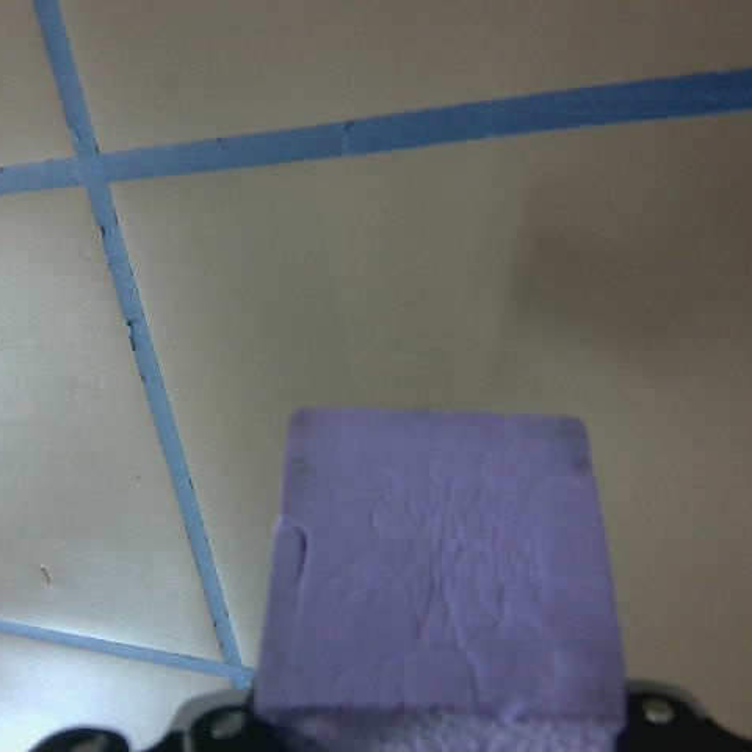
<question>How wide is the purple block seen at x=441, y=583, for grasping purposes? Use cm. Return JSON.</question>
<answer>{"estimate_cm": 5.8}</answer>
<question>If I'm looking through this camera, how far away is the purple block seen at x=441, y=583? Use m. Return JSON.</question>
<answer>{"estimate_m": 0.124}</answer>
